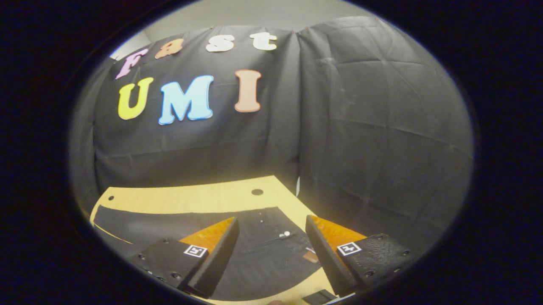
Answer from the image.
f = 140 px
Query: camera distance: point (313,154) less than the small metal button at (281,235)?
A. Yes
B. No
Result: B
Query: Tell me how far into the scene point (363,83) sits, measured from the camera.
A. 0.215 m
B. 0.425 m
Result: B
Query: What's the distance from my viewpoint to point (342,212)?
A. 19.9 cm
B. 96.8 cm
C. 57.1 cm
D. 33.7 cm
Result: C
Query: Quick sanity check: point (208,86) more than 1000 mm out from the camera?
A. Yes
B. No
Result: B
